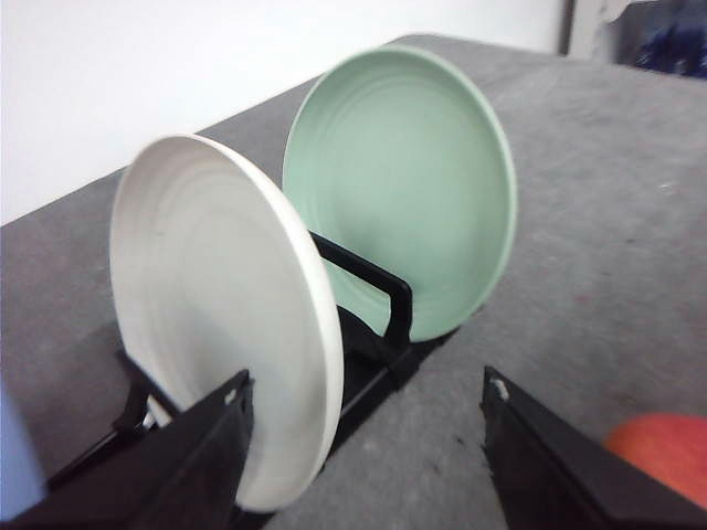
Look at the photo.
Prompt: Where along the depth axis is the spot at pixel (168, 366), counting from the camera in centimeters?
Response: 33.2

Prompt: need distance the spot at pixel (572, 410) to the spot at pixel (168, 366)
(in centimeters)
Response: 26.8

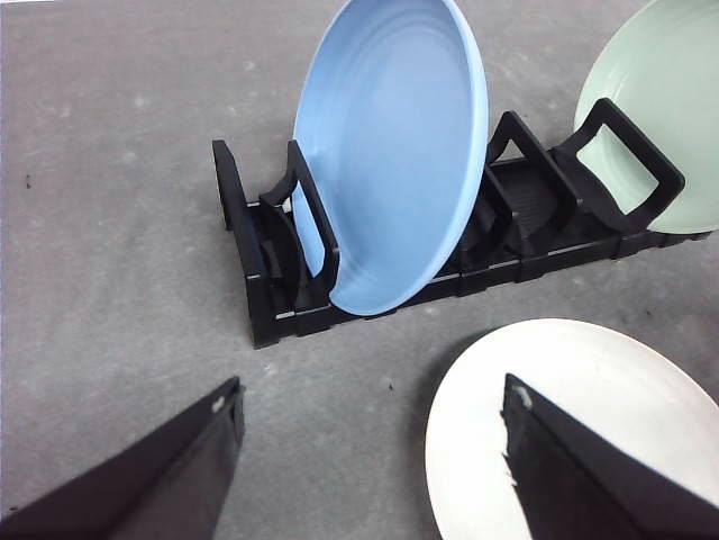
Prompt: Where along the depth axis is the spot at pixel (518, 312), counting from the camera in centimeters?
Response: 39.2

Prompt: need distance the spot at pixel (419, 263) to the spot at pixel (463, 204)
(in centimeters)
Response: 4.6

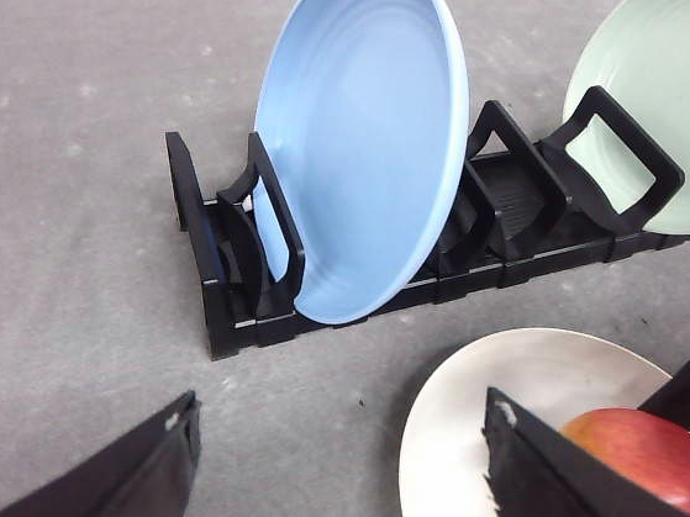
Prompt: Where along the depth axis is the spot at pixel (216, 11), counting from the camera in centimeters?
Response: 59.2

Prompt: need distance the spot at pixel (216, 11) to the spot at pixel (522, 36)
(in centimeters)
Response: 32.8

